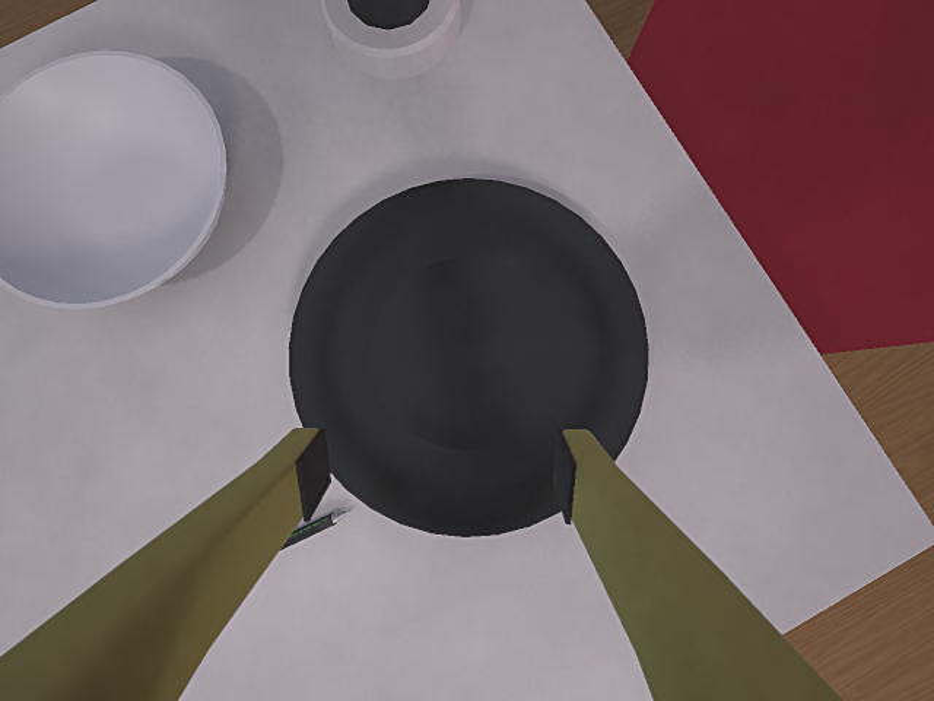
Q1. After going 50mm forward, am I still short of the plate at (466, 354)?
1. Yes
2. No
A1. 1. Yes

Q2. TCP to the bowl at (104, 178), side/vertical/depth components?
1. right by 232mm, up by 105mm, forward by 160mm
2. left by 232mm, down by 105mm, forward by 160mm
3. right by 232mm, down by 105mm, forward by 160mm
4. left by 232mm, up by 105mm, forward by 160mm
A2. 4. left by 232mm, up by 105mm, forward by 160mm

Q3. Is 400mm more than the distance from the fingertips to the surface at (207, 380)?
1. Yes
2. No
A3. 1. Yes

